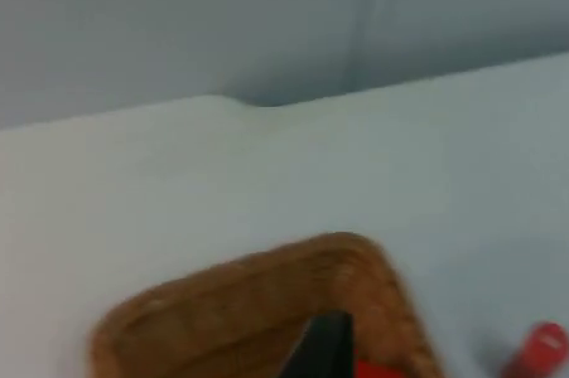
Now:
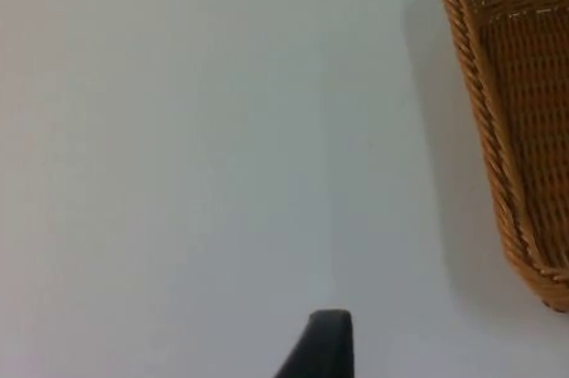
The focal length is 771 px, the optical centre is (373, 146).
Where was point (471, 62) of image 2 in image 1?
out of view
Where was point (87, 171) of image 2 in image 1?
out of view
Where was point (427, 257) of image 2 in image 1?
out of view
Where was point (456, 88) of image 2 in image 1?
out of view
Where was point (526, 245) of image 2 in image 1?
out of view
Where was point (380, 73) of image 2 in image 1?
out of view
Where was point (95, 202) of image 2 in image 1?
out of view
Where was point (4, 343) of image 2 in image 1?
out of view
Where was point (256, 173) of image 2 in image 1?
out of view
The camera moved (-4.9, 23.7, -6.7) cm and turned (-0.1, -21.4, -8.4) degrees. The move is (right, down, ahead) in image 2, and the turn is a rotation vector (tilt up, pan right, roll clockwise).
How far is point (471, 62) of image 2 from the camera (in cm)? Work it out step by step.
In image 1: out of view, so can't triangulate
Depth ~ 48.8 cm
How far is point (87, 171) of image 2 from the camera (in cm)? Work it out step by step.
In image 1: out of view, so can't triangulate
Depth ~ 51.7 cm
